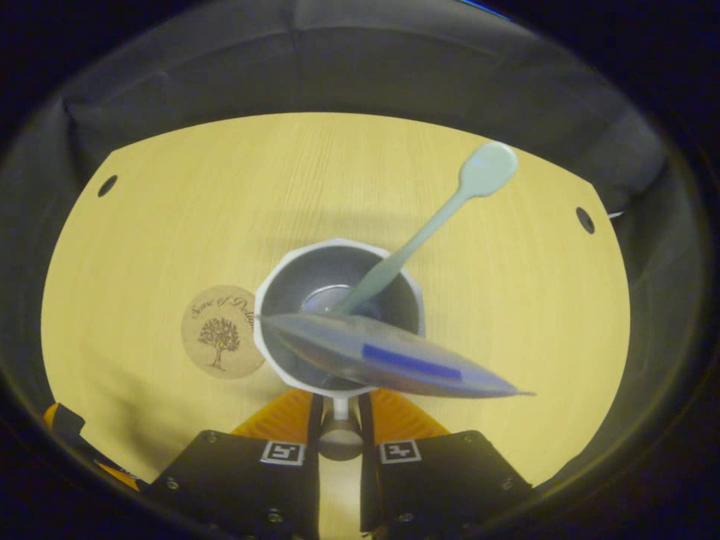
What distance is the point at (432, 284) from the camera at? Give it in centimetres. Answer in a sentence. I'd estimate 21.1 centimetres.
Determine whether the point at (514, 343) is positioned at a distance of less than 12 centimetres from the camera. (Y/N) N
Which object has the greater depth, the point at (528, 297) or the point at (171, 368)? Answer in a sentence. It would be the point at (528, 297).
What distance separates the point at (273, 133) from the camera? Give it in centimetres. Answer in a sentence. It's about 26.6 centimetres away.
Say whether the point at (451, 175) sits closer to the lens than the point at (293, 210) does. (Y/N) N
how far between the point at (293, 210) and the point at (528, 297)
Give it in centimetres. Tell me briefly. About 26.6 centimetres.
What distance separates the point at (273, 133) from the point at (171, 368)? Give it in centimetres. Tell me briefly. Around 34.4 centimetres, point to point.
